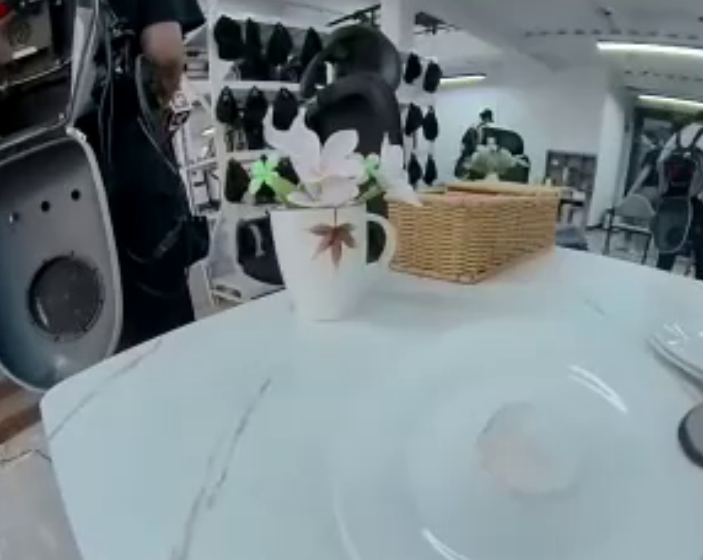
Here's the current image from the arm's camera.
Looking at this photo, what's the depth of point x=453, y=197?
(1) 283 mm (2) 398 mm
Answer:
2
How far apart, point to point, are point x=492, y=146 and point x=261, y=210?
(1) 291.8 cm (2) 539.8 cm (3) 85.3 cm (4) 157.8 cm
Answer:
4
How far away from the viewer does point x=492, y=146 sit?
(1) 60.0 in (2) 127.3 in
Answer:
1
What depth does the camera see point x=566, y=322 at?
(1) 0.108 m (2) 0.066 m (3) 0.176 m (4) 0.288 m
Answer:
4
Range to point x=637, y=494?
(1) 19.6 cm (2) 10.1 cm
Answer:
2
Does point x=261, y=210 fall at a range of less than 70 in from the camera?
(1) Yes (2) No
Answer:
2
